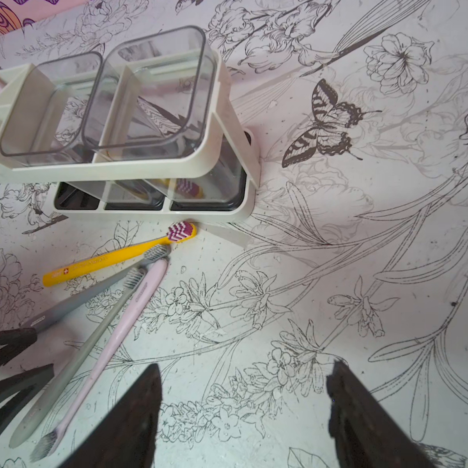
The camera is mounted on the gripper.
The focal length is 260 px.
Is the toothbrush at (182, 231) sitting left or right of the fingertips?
Left.
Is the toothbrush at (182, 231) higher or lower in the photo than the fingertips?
Higher.
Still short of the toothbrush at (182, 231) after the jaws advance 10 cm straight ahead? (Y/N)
Y.
